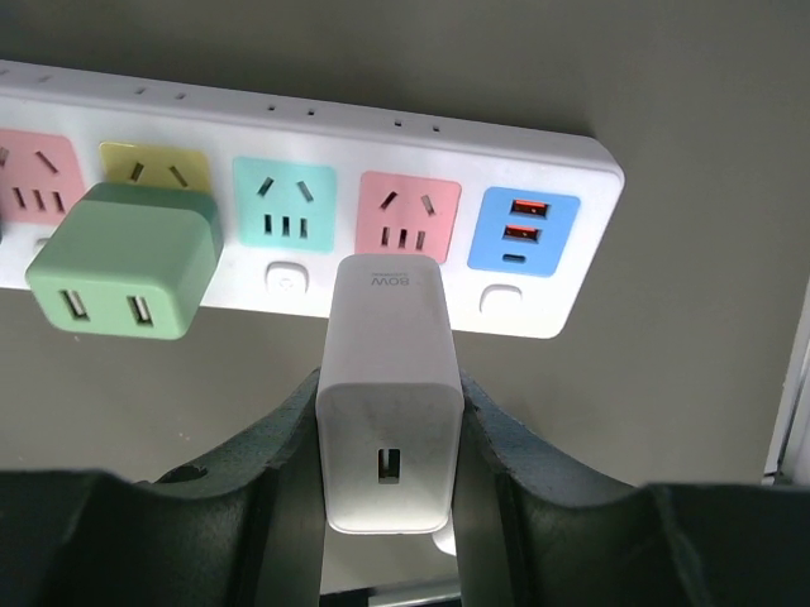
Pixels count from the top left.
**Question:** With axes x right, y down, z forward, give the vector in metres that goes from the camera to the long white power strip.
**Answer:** (0.040, -0.037, 0.175)

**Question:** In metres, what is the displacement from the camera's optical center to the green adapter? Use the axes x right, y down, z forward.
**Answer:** (-0.080, -0.011, 0.141)

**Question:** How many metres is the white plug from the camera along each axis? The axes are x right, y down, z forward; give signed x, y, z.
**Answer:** (-0.003, 0.021, 0.103)

